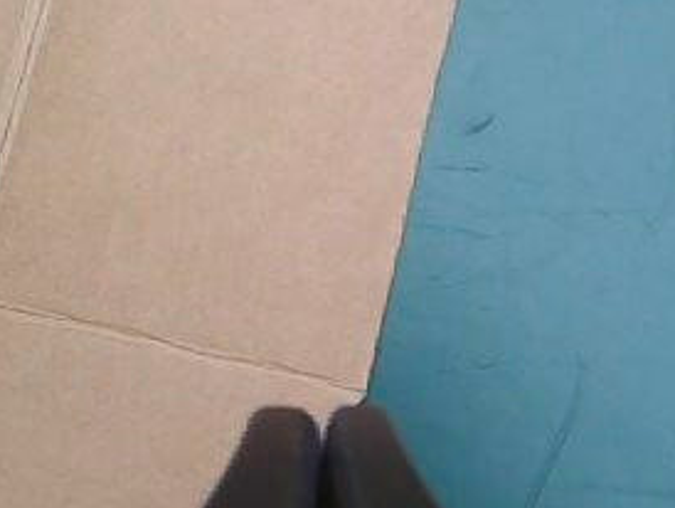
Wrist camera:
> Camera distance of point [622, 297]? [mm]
Depth: 282 mm.
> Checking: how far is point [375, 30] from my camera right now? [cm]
Maybe 29 cm.
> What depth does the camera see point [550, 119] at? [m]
About 0.29 m.
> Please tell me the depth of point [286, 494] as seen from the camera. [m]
I'd estimate 0.10 m.
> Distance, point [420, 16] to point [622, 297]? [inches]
Best guess: 3 in.
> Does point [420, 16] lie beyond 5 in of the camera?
Yes
